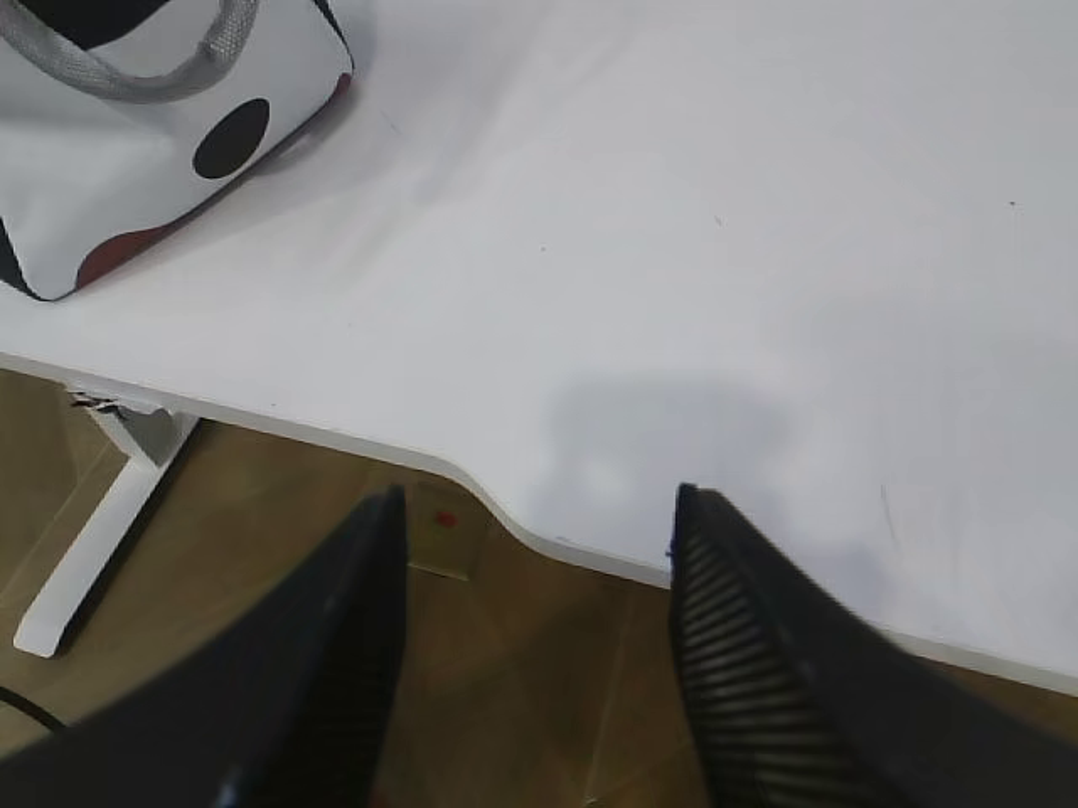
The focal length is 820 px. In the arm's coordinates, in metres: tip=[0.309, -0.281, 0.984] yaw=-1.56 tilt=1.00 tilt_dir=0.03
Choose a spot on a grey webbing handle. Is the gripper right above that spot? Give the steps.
Grey webbing handle: at (24, 32)
Where the gripper would land: (544, 755)
Offset right in the image ≈ -0.189 m
Offset up in the image ≈ 0.235 m
Image right, in the arm's axes = (cos(yaw), sin(yaw)) = (cos(-1.56), sin(-1.56)) = (0.011, -1.000)
Image up, in the arm's axes = (-sin(yaw), cos(yaw)) = (1.000, 0.011)
Move = offset right · image right + offset up · image up = -0.189 · (0.011, -1.000) + 0.235 · (1.000, 0.011) = (0.233, 0.192) m
Target = tip + move = (0.309, -0.281) + (0.233, 0.192) = (0.542, -0.089) m
Distance to move = √(0.233² + 0.192²) = 0.302 m
Lined up (within 0.02 m)? 0.302 ≥ 0.02, so no
